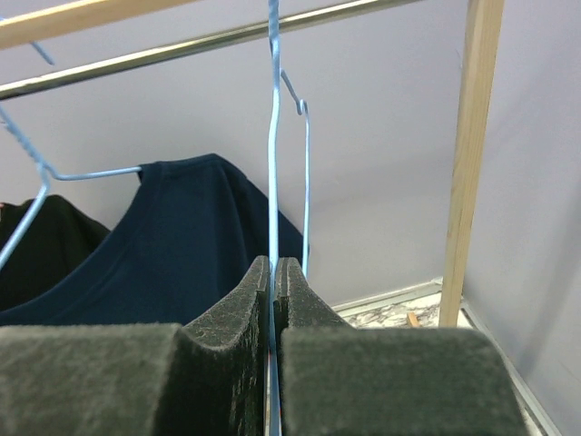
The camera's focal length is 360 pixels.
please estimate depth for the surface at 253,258 About 52.6 cm.
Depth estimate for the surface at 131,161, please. About 50.1 cm.
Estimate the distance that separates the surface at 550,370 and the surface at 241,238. About 48.6 cm.
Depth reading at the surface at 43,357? About 3.3 cm.
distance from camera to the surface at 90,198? About 52.3 cm.
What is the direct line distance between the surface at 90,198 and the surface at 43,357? About 56.4 cm.
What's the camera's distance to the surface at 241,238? About 49.1 cm.
